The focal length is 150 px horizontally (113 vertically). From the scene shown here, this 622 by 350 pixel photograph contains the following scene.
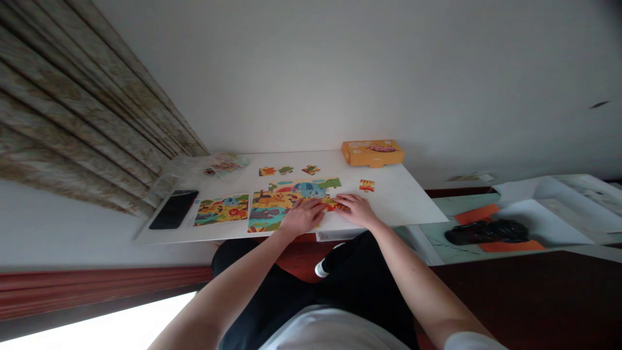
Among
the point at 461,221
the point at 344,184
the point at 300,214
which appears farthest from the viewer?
the point at 461,221

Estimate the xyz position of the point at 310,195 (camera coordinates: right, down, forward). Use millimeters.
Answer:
(6, 91, 520)

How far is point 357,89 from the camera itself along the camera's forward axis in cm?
66.0

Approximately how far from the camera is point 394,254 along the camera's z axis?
34.7 cm

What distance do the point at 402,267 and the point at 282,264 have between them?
34.70 inches

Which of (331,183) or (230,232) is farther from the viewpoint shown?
(331,183)

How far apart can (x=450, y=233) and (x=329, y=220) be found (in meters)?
0.599

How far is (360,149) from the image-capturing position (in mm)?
621

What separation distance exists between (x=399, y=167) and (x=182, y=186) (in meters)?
0.832

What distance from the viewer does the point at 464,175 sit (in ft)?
3.596

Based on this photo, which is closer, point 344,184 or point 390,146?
point 344,184

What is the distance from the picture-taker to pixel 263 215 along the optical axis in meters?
0.466

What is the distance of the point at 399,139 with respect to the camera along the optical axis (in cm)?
80.9

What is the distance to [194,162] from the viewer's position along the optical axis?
0.556 meters

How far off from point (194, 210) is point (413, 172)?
1215 mm

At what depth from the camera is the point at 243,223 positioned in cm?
44.7

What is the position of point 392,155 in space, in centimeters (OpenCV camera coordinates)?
(34.8, -11.1, 62.4)

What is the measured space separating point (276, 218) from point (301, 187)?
6.49 inches

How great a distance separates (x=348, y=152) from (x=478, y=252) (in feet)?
2.542

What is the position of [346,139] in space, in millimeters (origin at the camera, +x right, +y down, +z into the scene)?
(174, -223, 697)

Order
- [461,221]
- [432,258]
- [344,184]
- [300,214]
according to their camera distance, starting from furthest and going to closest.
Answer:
[461,221] > [432,258] > [344,184] > [300,214]

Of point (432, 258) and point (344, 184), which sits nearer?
point (344, 184)

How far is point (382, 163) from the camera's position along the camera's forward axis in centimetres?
62.5
